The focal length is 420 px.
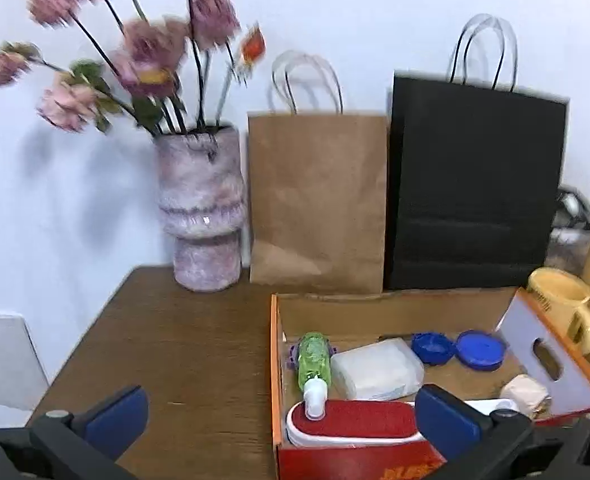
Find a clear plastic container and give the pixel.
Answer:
[378, 371]

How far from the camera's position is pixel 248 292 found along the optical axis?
62.9cm

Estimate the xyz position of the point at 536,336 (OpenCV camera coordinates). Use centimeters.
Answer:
(29.7, 11.0, 44.3)

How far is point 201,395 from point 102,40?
1.855 ft

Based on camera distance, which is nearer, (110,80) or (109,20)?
(110,80)

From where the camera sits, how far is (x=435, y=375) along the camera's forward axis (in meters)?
0.453

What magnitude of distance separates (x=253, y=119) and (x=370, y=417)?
1.456 feet

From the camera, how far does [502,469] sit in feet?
0.230

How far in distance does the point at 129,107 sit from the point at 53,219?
342 millimetres

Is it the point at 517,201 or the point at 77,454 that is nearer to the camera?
the point at 77,454

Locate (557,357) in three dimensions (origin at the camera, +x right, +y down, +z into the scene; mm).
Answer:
(299, 124, 397)

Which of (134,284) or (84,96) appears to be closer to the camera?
(84,96)

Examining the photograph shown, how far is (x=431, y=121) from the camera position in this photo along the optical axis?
52.4 cm

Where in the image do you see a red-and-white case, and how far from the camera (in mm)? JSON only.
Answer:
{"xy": [358, 419], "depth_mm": 352}

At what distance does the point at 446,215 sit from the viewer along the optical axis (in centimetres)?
56.6

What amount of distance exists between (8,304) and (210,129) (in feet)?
2.143

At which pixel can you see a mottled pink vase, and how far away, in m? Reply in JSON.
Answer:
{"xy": [203, 213], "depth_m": 0.571}

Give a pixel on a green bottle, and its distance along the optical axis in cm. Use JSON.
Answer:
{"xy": [312, 359], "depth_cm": 41.0}

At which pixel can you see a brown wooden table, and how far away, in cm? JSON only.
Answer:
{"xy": [184, 359], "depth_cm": 48.3}

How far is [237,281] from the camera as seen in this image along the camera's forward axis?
659 mm

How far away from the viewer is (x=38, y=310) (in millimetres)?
805

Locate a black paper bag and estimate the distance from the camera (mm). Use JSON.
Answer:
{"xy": [473, 190], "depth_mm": 550}

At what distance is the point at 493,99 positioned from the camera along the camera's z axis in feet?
1.649
